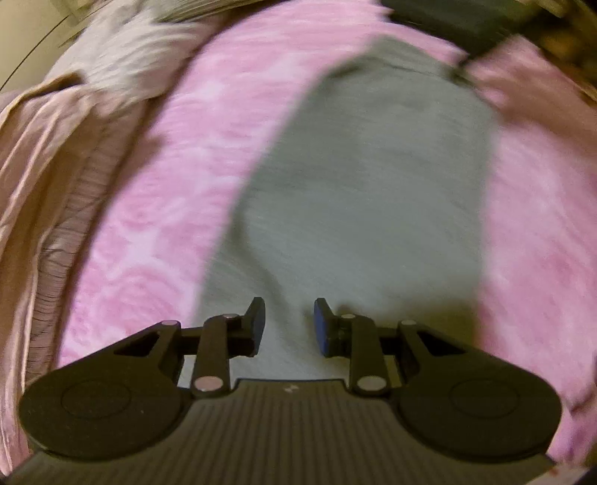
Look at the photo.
Given the spot at 479,299 and the spot at 351,187, return the one farther from the camera.
Options: the spot at 479,299 | the spot at 351,187
-> the spot at 351,187
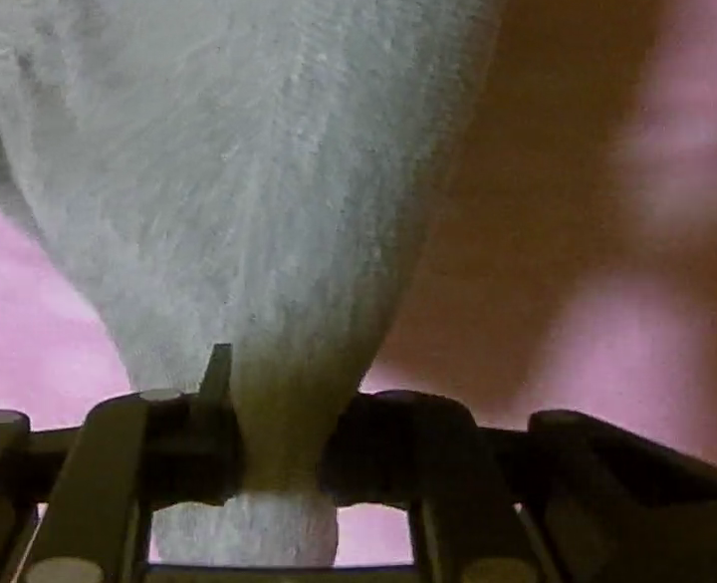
Given the spot at 130,572 and the spot at 666,204, return the one farther from the camera.
Options: the spot at 130,572 | the spot at 666,204
-> the spot at 666,204
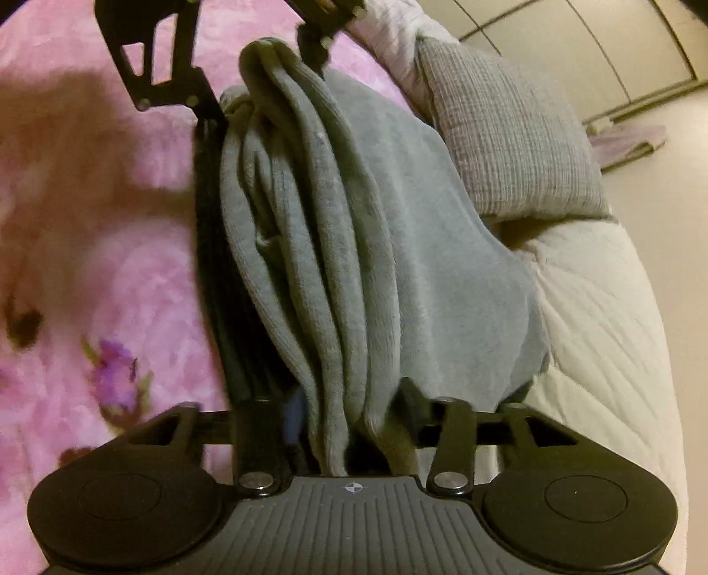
Given the spot at 523,114 and the spot at 398,520, return the one farther from the camera.
Options: the spot at 398,520 | the spot at 523,114
-> the spot at 523,114
